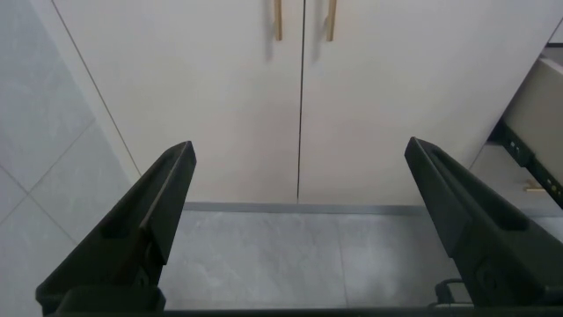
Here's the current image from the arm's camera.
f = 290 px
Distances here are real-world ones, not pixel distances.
Can you measure pixel (x=184, y=71) to pixel (x=101, y=125)? A rough figure will do. 24cm
what is distance of pixel (x=389, y=49) to the camera
A rough figure will do. 47cm
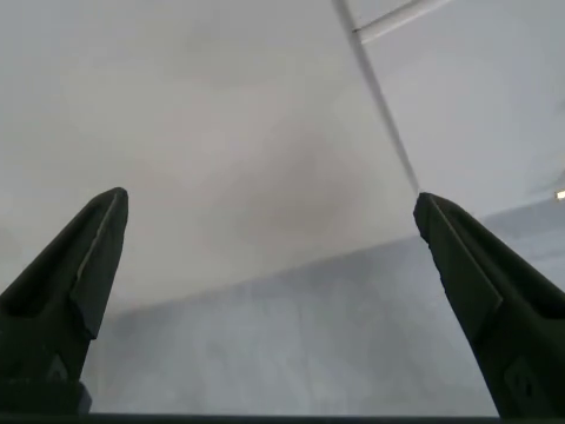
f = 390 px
Can you measure pixel (x=270, y=368) to pixel (x=298, y=398)? A rough figure will do. 8cm
what is distance of pixel (x=364, y=337) to the camera
A rough figure will do. 71cm
